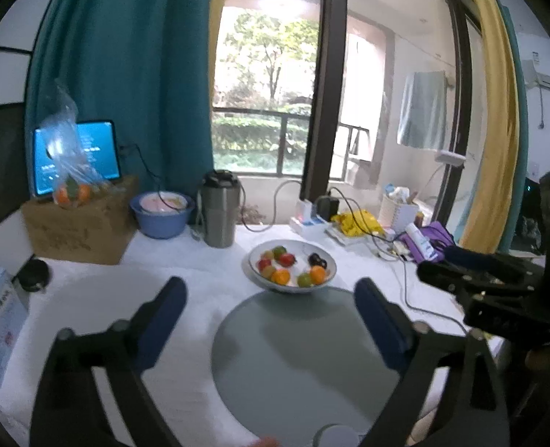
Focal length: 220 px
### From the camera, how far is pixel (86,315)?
about 9.6 inches

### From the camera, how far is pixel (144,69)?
about 15.4 inches

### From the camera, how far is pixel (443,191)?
about 37.3 inches

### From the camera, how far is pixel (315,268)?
about 16.5 inches

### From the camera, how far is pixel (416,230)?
about 21.1 inches

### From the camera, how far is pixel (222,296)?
about 14.5 inches

